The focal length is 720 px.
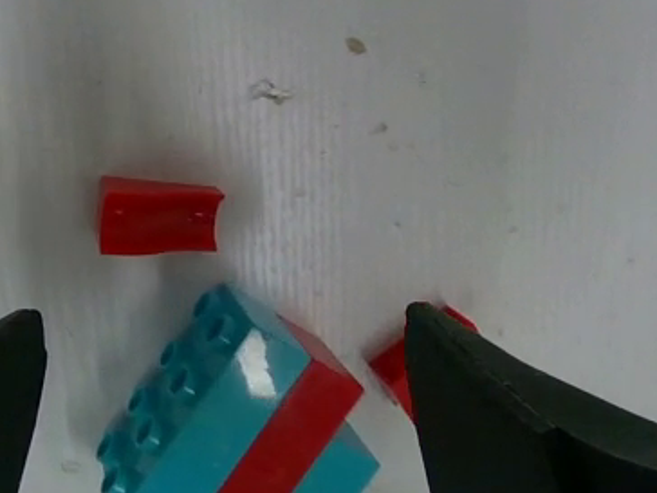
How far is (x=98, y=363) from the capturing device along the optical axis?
19.4cm

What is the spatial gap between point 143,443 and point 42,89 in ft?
0.30

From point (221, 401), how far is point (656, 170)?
6.42 inches

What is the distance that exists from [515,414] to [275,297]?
12.3cm

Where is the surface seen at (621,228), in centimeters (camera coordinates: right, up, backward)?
(9.6, 0.6, -24.7)

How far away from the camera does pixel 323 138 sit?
19.9cm

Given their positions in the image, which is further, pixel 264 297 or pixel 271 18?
pixel 264 297

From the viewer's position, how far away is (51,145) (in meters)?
0.17

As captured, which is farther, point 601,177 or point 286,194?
point 601,177

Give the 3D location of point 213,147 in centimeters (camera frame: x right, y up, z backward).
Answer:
(-3.1, 2.7, -18.9)

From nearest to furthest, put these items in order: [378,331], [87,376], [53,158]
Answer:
[53,158] → [87,376] → [378,331]

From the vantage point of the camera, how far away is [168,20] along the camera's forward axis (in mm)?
175

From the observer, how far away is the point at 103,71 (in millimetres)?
173

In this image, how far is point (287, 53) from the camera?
18.9 cm

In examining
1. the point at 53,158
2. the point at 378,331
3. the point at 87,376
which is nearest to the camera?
the point at 53,158

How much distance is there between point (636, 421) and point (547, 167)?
5.87 inches

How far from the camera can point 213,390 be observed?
175mm

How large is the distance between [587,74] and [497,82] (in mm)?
31

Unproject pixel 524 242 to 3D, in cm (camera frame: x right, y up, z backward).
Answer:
(6.1, 0.1, -23.4)

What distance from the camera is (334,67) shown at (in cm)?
19.5

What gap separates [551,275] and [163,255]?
0.13 metres

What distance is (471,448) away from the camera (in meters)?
0.11

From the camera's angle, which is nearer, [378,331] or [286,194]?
[286,194]
